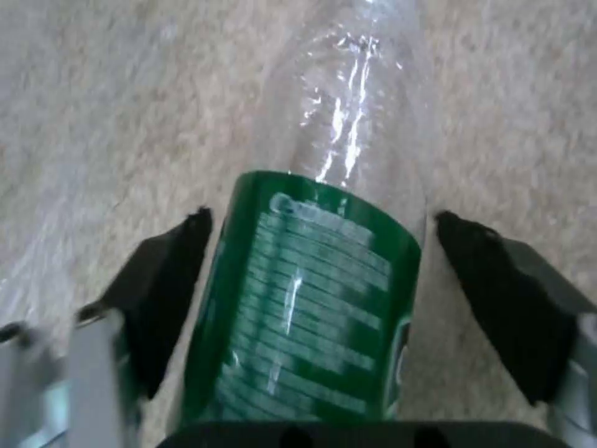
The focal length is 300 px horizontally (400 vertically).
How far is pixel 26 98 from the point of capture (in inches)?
7.28

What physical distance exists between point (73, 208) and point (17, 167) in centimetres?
4.8

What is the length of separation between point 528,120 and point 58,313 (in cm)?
22.2

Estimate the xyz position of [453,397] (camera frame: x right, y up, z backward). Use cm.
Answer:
(5.7, -4.8, -11.1)

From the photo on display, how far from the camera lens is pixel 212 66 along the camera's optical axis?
161 millimetres

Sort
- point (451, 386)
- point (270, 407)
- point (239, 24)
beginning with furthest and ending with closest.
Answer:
1. point (239, 24)
2. point (451, 386)
3. point (270, 407)

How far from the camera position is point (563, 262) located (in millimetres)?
108

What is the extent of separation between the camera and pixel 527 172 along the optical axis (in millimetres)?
117

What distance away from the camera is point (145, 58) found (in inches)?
6.80

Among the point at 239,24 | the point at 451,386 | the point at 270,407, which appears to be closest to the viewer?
the point at 270,407

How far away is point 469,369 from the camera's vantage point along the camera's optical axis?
0.367 feet

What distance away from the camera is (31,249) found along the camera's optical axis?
159 millimetres

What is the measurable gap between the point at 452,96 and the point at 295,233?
92 millimetres

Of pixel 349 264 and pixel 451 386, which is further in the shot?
pixel 451 386

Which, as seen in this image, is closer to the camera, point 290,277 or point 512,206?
point 290,277

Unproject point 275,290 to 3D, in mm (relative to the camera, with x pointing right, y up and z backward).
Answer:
(-7, -14, -84)

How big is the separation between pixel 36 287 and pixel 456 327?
0.20 meters

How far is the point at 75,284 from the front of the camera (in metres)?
0.15

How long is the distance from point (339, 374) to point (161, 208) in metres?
0.11

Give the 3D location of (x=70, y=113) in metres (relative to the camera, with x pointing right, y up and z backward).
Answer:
(-0.134, 0.049, -0.176)

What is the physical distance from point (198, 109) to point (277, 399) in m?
0.12

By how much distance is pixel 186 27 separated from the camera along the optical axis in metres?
0.17

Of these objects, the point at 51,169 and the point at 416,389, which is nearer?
the point at 416,389
